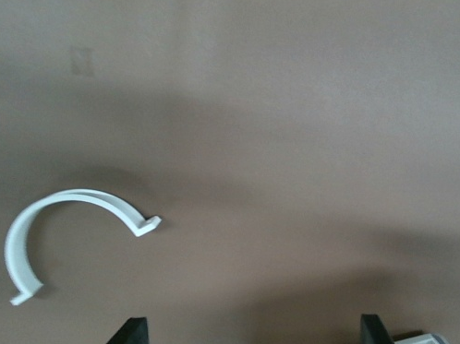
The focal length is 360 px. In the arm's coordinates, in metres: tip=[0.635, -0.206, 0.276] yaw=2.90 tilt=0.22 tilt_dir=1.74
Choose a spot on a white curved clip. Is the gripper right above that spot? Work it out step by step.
White curved clip: at (22, 275)
Going straight down, the gripper lands at: (248, 173)
Error right in the picture ≈ -0.273 m
Error up in the picture ≈ -0.107 m
Picture right, in the arm's axes = (cos(yaw), sin(yaw)) = (cos(2.90), sin(2.90)) = (-0.971, 0.239)
Picture up, in the arm's axes = (-sin(yaw), cos(yaw)) = (-0.239, -0.971)
Move = error right × picture right + error up × picture up = -0.273 × (-0.971, 0.239) + (-0.107) × (-0.239, -0.971) = (0.291, 0.039) m
Target = tip + move = (0.635, -0.206) + (0.291, 0.039) = (0.926, -0.167) m
Length of the move = √(0.291² + 0.039²) = 0.294 m
Lined up (within 0.02 m)? 0.294 ≥ 0.02, so no
